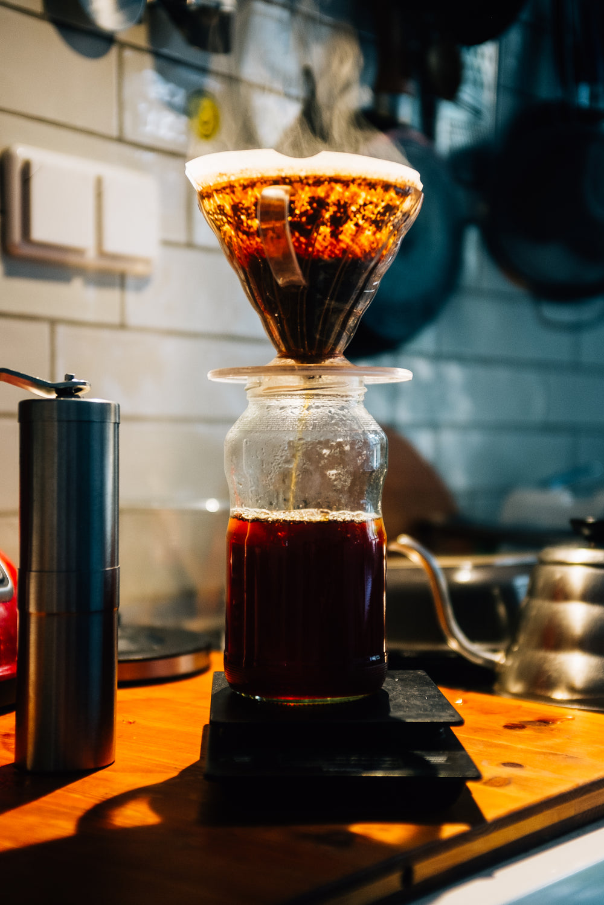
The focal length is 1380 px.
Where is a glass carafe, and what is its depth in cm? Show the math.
Location: (306, 544)
Edges: (306, 378), (306, 701)
Size in the image = 701 - 378 = 323 px
Actual size ~ 16.5 cm
Distance from the camera = focal length * actual size / size in the image = 1380 * 16.5 / 323 = 70.5 cm
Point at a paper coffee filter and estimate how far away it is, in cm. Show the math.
Location: (295, 166)
Edges: (186, 165), (418, 174)
Size in the image = sqrt((418 - 186)**2 + (174 - 165)**2) = 232 px
Actual size ~ 11.3 cm
Distance from the camera = focal length * actual size / size in the image = 1380 * 11.3 / 232 = 67.2 cm
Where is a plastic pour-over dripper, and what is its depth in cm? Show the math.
Location: (308, 244)
Edges: (284, 155), (339, 373)
Size in the image = sqrt((339 - 284)**2 + (373 - 155)**2) = 225 px
Actual size ~ 11.1 cm
Distance from the camera = focal length * actual size / size in the image = 1380 * 11.1 / 225 = 68.1 cm
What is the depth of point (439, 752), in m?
0.649
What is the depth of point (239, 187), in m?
0.679
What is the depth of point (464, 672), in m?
0.927
